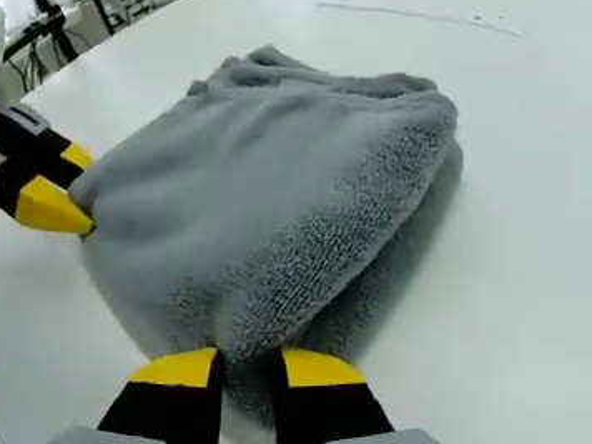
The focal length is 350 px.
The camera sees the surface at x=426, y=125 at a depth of 150 mm.
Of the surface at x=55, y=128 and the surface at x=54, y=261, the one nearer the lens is the surface at x=54, y=261.
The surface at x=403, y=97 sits 170 mm from the camera.
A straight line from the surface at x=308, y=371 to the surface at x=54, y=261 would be 210 mm long.
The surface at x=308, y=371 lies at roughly 95 mm from the camera.
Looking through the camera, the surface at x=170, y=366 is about 92 mm away.
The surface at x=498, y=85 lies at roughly 248 mm from the camera.
